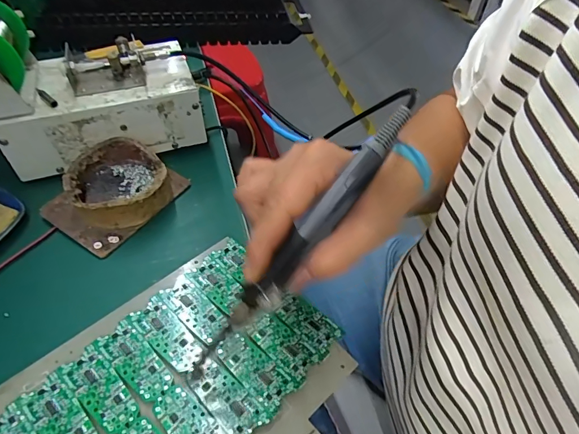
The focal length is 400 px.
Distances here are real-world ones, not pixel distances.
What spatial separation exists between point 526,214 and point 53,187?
402 mm

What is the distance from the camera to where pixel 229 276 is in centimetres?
32.9

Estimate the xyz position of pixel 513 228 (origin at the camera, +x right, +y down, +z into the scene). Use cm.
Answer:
(12.5, 0.7, 21.9)

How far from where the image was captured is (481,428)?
0.256 meters

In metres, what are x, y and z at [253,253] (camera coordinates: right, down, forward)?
(-0.020, 0.021, 0.227)

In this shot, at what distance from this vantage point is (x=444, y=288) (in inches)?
11.14

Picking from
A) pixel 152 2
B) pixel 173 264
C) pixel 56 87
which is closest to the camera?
pixel 173 264

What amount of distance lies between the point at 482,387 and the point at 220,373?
17.1cm

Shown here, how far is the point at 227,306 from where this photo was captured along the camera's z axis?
1.031 feet

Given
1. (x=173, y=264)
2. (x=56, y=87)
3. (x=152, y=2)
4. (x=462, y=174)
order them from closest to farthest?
(x=462, y=174)
(x=173, y=264)
(x=56, y=87)
(x=152, y=2)

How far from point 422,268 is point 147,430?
0.231 metres

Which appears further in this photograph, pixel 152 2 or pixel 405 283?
pixel 152 2

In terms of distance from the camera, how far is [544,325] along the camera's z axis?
0.199 meters

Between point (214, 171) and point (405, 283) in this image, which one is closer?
point (405, 283)

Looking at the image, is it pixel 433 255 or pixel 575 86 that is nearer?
pixel 575 86

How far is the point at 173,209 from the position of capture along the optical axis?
1.252ft

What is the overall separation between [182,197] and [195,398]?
7.38 inches

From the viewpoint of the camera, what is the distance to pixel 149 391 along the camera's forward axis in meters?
0.272

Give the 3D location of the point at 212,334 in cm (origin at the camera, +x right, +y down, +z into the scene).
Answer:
(-5.6, 8.6, 29.8)

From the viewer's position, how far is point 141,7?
0.583 m

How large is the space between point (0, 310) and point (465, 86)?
0.407 metres

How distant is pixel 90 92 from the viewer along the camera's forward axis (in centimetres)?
37.4

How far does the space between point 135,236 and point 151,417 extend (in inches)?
6.14
